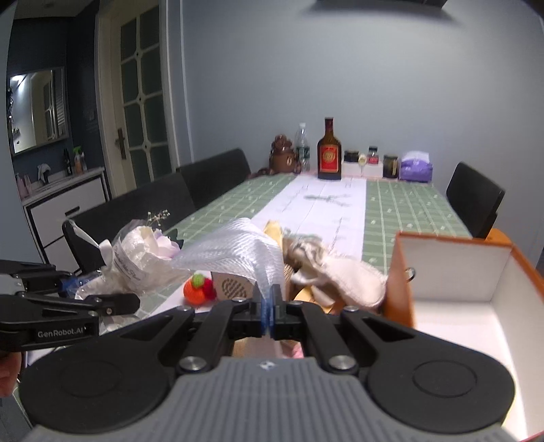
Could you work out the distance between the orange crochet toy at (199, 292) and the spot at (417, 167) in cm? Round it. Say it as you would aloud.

ninety-eight centimetres

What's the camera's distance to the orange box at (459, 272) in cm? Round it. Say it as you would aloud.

thirty centimetres

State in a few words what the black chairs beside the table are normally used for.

Sitting on

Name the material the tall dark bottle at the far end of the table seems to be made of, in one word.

Glass

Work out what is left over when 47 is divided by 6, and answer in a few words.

A remainder of 5

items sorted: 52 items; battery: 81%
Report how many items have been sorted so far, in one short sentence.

52 items have been sorted so far.

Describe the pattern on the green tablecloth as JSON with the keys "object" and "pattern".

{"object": "green tablecloth", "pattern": "checked"}

